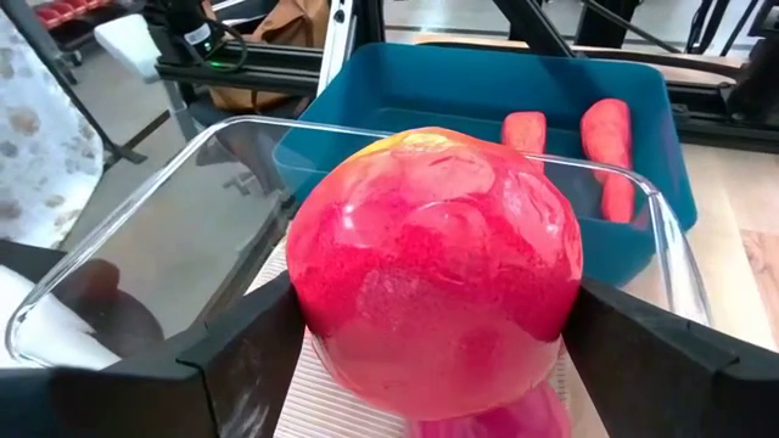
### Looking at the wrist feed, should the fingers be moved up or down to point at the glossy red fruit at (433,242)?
up

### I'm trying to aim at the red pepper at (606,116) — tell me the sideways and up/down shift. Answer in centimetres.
16.1 centimeters right; 2.4 centimeters up

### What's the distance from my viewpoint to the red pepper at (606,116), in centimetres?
approx. 32.0 centimeters

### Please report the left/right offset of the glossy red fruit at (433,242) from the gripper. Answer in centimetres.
0.3 centimeters left

